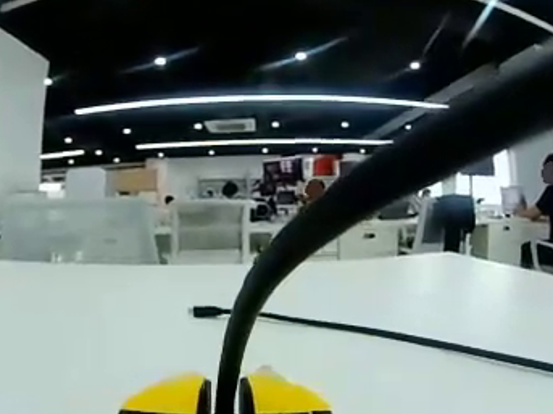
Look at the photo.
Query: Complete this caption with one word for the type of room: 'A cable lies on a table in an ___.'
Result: Office
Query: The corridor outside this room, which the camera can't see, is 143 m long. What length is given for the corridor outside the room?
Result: 143 m
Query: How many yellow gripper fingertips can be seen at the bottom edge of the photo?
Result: Two
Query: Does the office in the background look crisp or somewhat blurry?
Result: Somewhat blurry
Query: distance camera the small connector at (212, 311)
Give it in meters. Reply in plain English.
Result: About 0.3 m from the camera.
Query: Estimate the distance between the camera and the white desk at (73, 335). Give it in meters. Reply in plain English.
Result: It's 0.3 m away.
